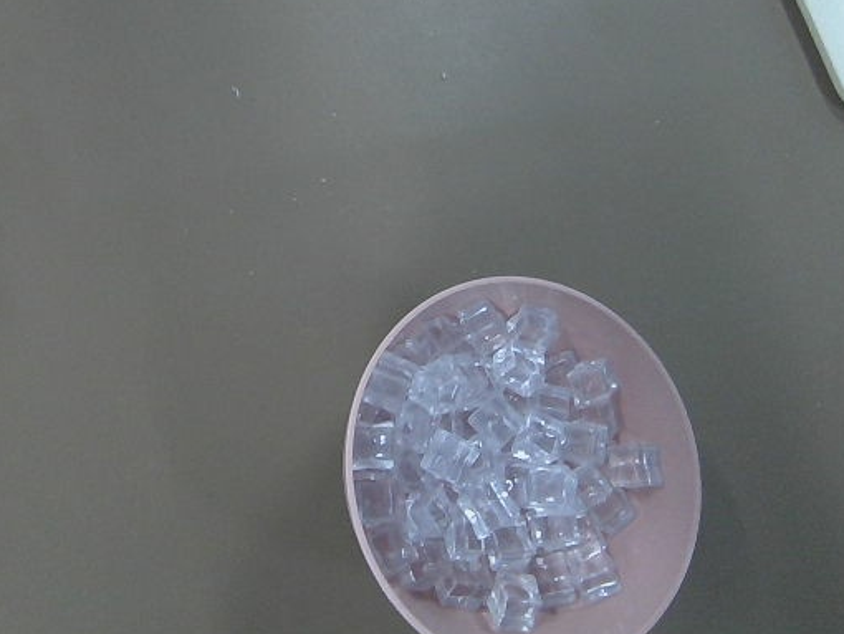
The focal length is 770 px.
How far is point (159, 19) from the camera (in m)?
0.538
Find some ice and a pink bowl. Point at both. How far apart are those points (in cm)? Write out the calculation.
Ice: pixel (631, 469), depth ~ 44.5 cm
Pink bowl: pixel (654, 548), depth ~ 43.2 cm
Difference in the image plane ~ 4.2 cm
Depth difference = 44.5 - 43.2 = 1.3 cm
Distance = sqrt(difference in the image plane**2 + depth difference**2) = sqrt(4.2**2 + 1.3**2) = 4.4 cm
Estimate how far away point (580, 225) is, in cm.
56.4
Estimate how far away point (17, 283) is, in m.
0.464
